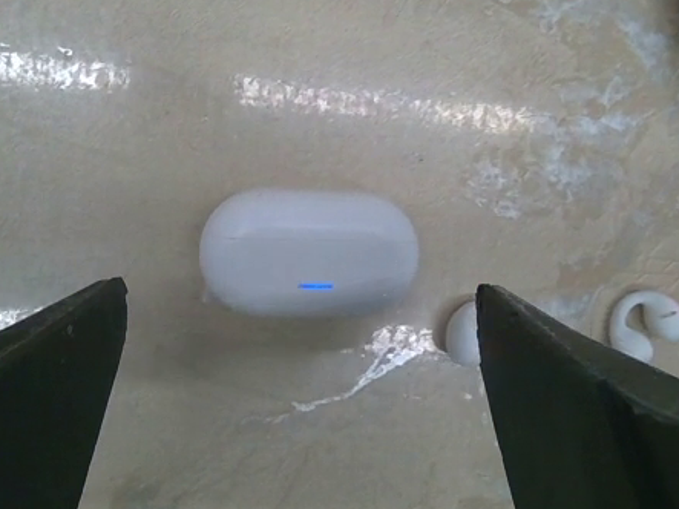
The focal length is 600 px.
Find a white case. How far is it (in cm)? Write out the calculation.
Position in the image: (308, 252)
Edges: (200, 252), (419, 252)
Apparent span = 419 - 200 = 219 px
True span ≈ 6.8 cm
Depth = focal length * true span / apparent span = 600 * 6.8 / 219 = 18.6 cm
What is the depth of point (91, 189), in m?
0.186
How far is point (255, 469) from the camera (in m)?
0.199
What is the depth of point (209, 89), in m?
0.191
